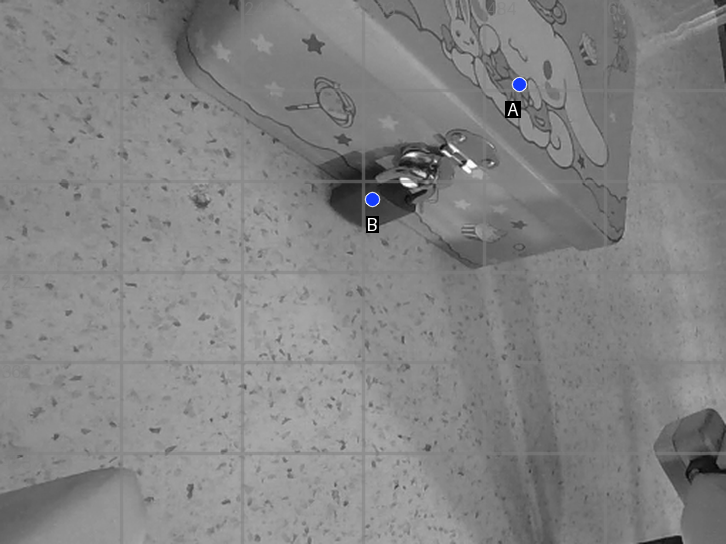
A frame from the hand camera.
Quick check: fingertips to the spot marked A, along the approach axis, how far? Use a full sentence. Ignoring sideways offset, the spot marked A is ahead of the fingertips along the gripper's axis by 0.137 m.
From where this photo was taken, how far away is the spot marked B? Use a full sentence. The range from the camera to the spot marked B is 0.210 m.
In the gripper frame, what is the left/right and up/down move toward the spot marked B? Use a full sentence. Lining up the fingers on the spot marked B means moving them 0.016 m to the left and 0.010 m up.
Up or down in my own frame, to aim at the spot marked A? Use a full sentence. To be aimed dead at the spot marked A, I should move in my camera view up.
